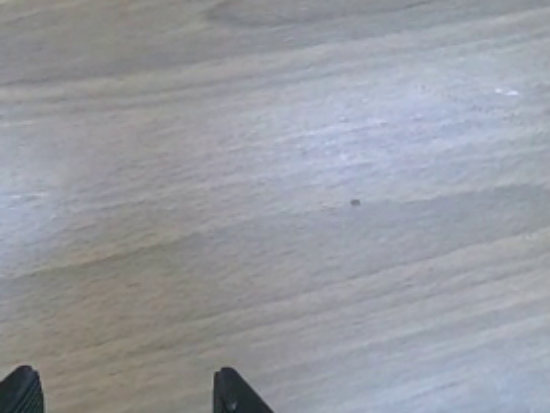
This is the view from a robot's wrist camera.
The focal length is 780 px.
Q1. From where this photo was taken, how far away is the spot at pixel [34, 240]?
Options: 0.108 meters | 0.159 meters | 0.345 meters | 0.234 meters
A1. 0.234 meters

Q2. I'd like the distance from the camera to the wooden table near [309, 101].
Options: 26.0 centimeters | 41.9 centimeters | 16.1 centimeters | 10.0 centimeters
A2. 26.0 centimeters

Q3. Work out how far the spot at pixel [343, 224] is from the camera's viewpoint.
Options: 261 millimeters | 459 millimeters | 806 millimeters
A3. 261 millimeters

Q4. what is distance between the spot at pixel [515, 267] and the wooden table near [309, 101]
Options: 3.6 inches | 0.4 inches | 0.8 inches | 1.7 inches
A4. 3.6 inches

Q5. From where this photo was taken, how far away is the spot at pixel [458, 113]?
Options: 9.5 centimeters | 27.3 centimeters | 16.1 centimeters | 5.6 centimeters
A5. 27.3 centimeters

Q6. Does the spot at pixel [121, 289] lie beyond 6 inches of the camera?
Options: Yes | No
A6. Yes

